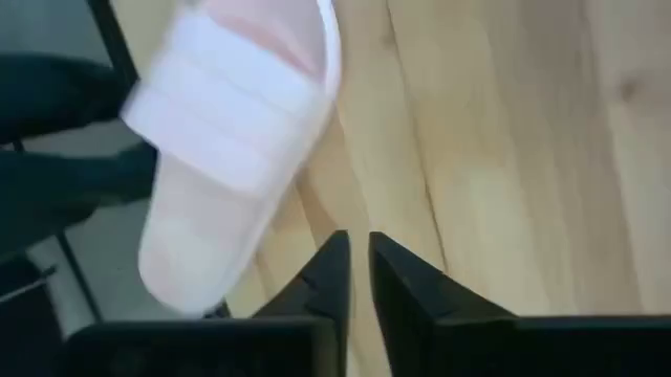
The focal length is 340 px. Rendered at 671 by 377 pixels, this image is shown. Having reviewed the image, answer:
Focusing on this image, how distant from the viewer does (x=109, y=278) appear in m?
1.40

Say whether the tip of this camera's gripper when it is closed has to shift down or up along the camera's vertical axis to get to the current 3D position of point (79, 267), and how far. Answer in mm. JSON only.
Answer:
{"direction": "down", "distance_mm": 318}

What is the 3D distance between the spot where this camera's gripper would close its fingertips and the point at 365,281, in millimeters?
140

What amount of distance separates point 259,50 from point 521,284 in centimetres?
21.2

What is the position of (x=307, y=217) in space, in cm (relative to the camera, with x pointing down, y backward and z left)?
(2.0, -24.1, 1.9)

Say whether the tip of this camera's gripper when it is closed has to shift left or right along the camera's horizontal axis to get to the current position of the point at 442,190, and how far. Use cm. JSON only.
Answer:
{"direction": "right", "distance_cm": 5.4}

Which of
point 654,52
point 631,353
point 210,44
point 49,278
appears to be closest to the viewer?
point 631,353

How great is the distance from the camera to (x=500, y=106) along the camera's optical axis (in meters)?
0.18

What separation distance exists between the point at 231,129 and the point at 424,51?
0.411 feet

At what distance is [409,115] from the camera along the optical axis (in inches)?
7.83

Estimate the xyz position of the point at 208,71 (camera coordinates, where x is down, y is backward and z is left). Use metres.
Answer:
(-0.073, -0.211, 0.079)

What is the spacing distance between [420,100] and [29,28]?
155.7 cm

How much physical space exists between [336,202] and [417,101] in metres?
0.08

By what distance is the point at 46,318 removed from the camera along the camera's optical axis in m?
1.55

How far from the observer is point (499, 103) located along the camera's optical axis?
0.18m

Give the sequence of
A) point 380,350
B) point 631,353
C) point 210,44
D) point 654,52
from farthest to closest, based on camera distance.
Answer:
point 380,350
point 210,44
point 654,52
point 631,353

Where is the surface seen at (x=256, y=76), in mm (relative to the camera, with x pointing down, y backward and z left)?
(-69, -209, 48)

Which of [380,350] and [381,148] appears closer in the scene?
[381,148]

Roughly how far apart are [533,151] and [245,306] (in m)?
0.24

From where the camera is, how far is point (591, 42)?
0.532 feet

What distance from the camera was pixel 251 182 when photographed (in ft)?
0.74

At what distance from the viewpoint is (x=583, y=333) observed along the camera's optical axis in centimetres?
3.5

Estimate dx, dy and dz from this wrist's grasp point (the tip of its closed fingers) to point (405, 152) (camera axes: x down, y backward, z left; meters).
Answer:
(-0.041, -0.097, -0.032)

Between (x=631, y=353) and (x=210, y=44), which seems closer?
(x=631, y=353)

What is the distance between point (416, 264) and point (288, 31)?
0.567ft

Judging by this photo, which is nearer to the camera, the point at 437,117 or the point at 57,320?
the point at 437,117

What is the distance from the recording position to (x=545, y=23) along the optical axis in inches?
6.54
